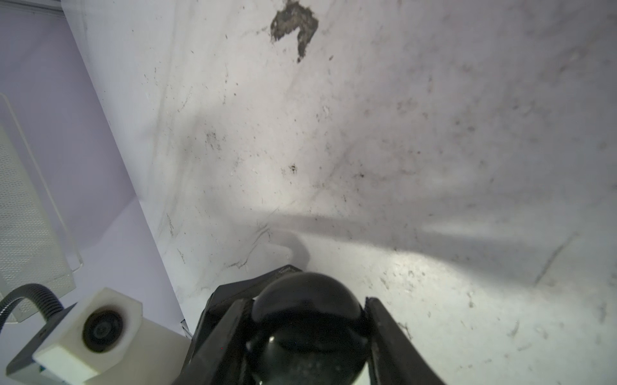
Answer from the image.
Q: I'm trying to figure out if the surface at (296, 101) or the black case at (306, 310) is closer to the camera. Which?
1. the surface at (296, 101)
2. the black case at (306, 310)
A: 2
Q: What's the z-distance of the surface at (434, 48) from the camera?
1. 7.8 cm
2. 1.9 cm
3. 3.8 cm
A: 1
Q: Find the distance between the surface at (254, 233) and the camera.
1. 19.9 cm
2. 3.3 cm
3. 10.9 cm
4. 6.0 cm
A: 1
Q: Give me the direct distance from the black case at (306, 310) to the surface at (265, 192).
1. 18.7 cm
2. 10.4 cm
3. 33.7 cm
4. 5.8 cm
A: 2
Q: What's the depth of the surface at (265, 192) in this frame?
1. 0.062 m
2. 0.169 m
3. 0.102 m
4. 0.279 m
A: 2
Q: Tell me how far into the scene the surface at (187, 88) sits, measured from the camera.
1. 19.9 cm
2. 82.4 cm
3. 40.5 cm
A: 1
